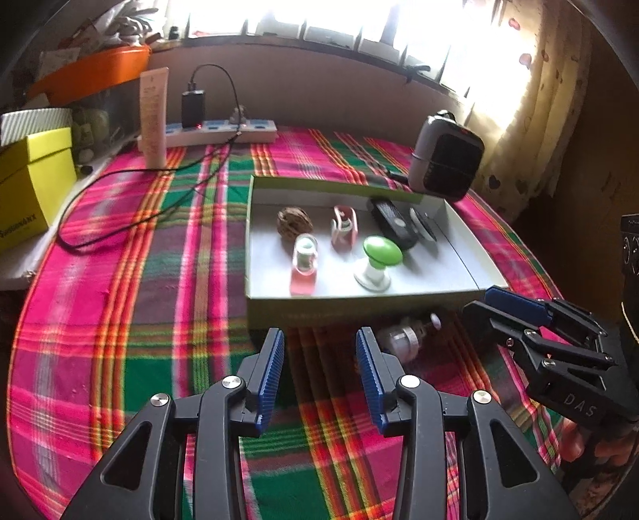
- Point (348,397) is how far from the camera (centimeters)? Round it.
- 14 cm
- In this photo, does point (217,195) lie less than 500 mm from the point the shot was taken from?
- yes
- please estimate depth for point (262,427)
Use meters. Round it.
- 0.07 m
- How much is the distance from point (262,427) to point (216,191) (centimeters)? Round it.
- 25 cm
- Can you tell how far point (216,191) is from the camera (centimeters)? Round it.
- 25 cm
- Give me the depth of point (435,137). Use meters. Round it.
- 0.29 m
